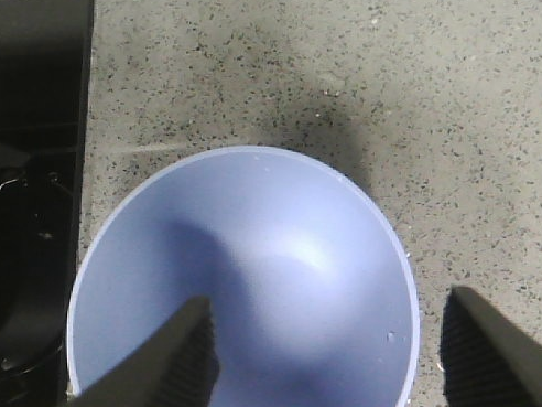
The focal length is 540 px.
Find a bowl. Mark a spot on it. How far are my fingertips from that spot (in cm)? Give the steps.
Where the fingertips would meet: pixel (334, 331), depth: about 11.7 cm
Bowl: pixel (246, 301), depth: about 29.0 cm
Forward = object depth - fingertip depth = 29.0 - 11.7 = 17.3 cm
Right of the fingertips: about -4.7 cm
Down from the fingertips: about 3.1 cm
Straight-line distance = sqrt(forward^2 + right^2 + down^2) = sqrt(17.3^2 + (-4.7)^2 + 3.1^2) = 18.2 cm
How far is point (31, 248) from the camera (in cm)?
31.8
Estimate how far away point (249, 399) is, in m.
0.267
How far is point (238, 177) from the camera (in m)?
0.260
